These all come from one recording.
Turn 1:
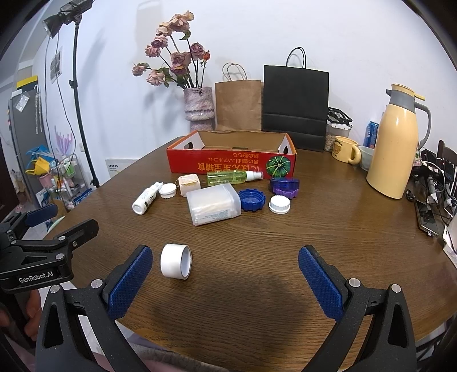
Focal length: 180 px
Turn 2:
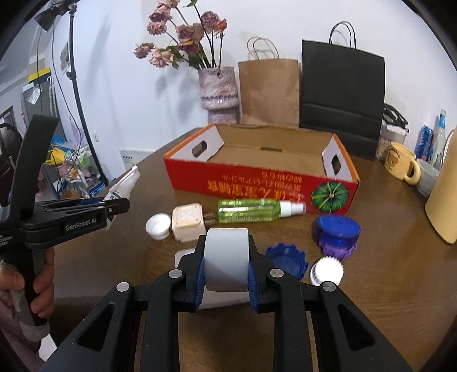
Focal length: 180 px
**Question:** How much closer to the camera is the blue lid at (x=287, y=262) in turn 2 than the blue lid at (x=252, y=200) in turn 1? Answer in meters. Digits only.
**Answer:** 0.132

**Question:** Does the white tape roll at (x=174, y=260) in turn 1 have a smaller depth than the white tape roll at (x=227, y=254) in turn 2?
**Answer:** No

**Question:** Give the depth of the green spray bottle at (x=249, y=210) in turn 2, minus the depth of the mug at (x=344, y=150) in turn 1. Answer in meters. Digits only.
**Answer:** -0.264

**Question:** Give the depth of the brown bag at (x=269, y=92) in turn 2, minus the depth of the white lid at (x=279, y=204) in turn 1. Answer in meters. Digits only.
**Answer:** 0.165

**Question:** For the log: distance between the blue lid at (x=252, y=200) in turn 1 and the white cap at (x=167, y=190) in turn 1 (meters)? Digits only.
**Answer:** 0.178

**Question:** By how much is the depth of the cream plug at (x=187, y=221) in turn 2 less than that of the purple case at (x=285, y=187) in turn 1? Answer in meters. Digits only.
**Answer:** 0.117

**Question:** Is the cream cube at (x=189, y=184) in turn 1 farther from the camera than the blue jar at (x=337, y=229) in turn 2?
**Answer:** Yes

